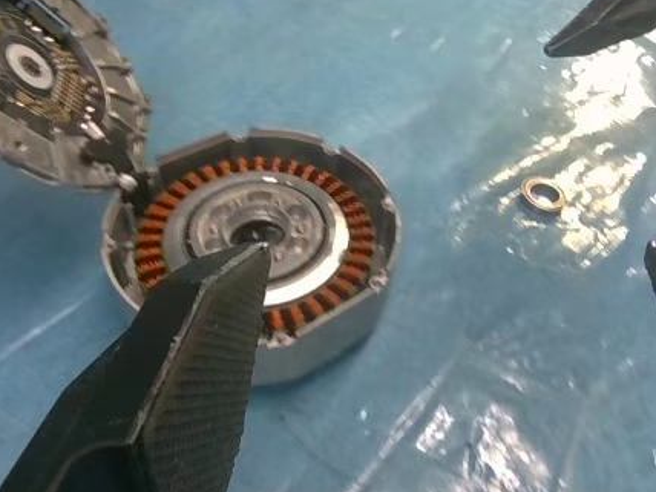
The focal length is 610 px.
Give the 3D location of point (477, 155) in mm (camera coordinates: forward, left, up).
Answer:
(276, -71, 42)

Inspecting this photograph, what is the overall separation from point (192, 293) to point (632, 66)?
1.119ft

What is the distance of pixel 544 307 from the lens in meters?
0.22

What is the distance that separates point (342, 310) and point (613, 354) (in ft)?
0.35

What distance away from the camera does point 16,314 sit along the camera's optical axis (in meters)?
0.21

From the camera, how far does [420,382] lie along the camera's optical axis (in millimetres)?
201

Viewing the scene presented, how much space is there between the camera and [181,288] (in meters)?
0.08

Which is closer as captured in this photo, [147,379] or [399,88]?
[147,379]

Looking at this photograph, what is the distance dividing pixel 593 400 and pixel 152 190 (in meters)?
0.16

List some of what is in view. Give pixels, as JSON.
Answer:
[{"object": "small ring", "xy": [546, 193]}]

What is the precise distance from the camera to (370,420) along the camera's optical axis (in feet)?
0.63

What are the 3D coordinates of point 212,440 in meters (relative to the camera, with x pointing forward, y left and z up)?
(0.084, 0.015, -0.026)

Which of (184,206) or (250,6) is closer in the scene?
(184,206)

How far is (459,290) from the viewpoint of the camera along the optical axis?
22.6 cm

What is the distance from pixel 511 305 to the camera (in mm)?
222

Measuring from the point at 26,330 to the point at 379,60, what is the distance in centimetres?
21.4

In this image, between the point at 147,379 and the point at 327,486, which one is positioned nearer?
the point at 147,379

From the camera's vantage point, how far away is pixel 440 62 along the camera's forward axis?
326 millimetres
